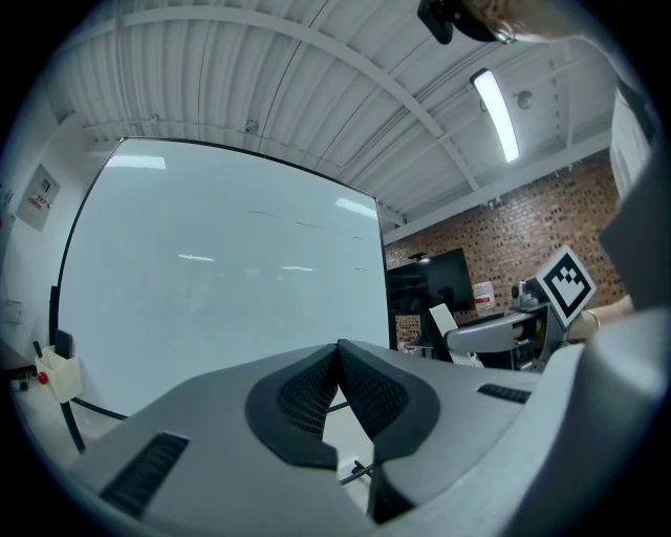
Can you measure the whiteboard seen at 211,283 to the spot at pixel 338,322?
About 38.0 centimeters.
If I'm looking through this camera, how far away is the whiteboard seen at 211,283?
About 33.0 centimeters.
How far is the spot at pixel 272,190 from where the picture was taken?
About 48.1 centimeters.
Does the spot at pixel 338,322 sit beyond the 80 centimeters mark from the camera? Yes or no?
No.
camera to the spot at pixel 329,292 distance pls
About 50.4 centimeters.
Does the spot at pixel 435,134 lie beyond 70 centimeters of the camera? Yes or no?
Yes.
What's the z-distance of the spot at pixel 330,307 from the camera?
About 49.2 centimeters.
